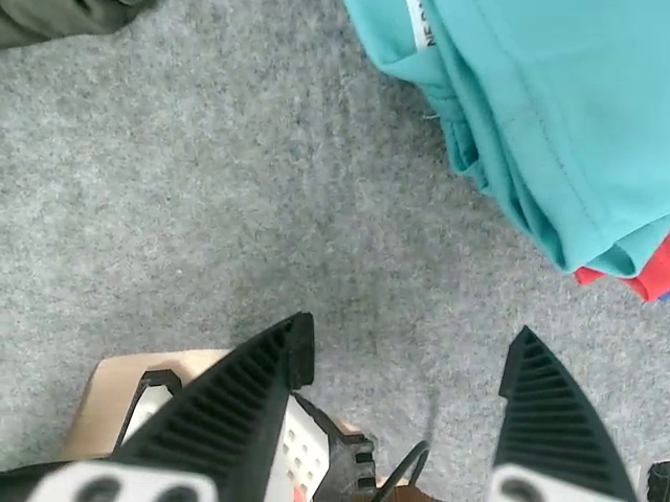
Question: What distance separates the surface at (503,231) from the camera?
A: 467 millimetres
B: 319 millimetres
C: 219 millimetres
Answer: C

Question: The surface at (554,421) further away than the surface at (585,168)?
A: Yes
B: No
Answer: B

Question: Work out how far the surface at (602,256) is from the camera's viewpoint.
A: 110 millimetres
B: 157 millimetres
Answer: B

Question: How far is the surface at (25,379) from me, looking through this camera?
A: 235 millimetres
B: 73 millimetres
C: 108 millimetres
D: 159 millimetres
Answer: A

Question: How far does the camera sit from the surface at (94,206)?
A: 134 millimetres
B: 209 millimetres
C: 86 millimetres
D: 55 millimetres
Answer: B

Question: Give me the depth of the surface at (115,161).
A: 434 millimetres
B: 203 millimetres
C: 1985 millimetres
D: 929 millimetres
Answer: B

